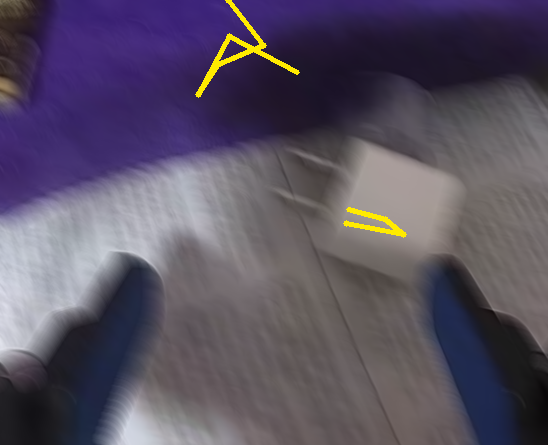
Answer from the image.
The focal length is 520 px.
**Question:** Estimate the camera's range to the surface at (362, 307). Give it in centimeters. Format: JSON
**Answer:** {"result_cm": 13.7}

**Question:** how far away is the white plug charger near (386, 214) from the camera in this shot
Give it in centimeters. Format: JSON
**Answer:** {"result_cm": 12.0}

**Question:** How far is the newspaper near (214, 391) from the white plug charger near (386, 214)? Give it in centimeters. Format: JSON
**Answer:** {"result_cm": 6.3}

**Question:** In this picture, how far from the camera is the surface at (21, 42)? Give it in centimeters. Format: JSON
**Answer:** {"result_cm": 14.4}

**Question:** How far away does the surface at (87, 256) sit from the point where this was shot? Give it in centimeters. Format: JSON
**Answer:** {"result_cm": 13.8}

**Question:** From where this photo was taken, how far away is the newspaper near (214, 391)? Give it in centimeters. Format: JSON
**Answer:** {"result_cm": 12.9}

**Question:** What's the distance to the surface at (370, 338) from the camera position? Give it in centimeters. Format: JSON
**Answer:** {"result_cm": 13.5}

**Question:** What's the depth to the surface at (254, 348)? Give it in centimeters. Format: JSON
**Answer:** {"result_cm": 13.3}

